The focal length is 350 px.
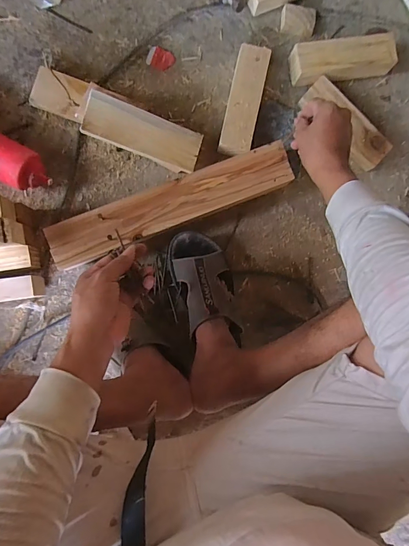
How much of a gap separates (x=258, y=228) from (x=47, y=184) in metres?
0.387

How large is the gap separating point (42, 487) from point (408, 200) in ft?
2.512

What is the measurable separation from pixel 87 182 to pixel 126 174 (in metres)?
0.073

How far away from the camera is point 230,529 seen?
0.915 ft

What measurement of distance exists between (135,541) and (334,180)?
459mm

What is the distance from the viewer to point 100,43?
2.140 ft

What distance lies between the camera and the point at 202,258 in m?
0.601

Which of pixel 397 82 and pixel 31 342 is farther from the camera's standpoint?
pixel 397 82

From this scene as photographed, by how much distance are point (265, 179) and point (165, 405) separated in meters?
0.414

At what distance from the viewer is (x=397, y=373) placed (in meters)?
0.288

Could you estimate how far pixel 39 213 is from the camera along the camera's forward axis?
24.78 inches

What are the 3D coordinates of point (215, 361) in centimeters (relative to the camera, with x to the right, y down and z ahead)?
(1.8, 14.0, 55.2)

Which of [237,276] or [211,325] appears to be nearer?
[211,325]

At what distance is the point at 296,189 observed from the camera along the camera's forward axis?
68.6 cm

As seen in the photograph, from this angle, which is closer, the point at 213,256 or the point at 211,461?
the point at 211,461

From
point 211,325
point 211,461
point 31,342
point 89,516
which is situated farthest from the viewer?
point 31,342

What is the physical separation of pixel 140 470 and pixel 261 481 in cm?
12.8

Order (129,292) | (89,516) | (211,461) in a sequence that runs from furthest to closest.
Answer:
1. (129,292)
2. (211,461)
3. (89,516)

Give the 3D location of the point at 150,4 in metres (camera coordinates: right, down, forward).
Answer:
(-0.102, -0.510, 0.664)

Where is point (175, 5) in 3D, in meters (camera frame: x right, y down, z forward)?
(-0.056, -0.512, 0.671)

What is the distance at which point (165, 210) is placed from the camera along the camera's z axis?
60.1 centimetres

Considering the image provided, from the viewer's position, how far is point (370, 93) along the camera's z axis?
2.352 ft

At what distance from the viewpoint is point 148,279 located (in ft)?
1.481
